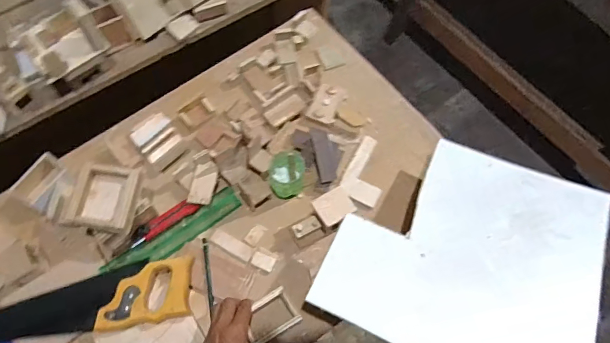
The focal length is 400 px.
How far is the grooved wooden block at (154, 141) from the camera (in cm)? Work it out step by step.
Edge pixels: (143, 121), (174, 161)
Real size ≈ 9.1 cm
Size in pixels = √((174 - 143)² + (161 - 121)²) = 51 px
Depth = focal length · real size / size in pixels = 400 · 9.1 / 51 = 71.4 cm
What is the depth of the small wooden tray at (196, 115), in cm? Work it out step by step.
Edge pixels: (182, 122), (210, 103)
Real size ≈ 6.2 cm
Size in pixels = √((210 - 182)² + (122 - 103)²) = 34 px
Depth = focal length · real size / size in pixels = 400 · 6.2 / 34 = 72.9 cm
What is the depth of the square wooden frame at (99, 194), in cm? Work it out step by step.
Edge pixels: (72, 191), (135, 203)
Real size ≈ 9.9 cm
Size in pixels = √((135 - 72)² + (203 - 191)²) = 64 px
Depth = focal length · real size / size in pixels = 400 · 9.9 / 64 = 61.9 cm
